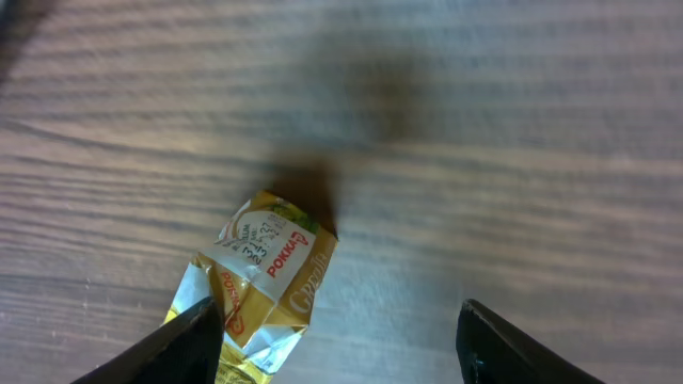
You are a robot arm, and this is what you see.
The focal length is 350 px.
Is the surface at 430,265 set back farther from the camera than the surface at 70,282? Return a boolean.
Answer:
false
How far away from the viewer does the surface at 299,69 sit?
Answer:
roughly 0.120 m
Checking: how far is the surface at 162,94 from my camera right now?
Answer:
roughly 0.127 m
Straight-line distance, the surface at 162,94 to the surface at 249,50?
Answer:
roughly 0.037 m
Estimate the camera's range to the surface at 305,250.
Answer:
roughly 0.115 m
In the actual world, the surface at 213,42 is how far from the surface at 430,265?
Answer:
roughly 0.116 m
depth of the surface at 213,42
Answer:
roughly 0.120 m
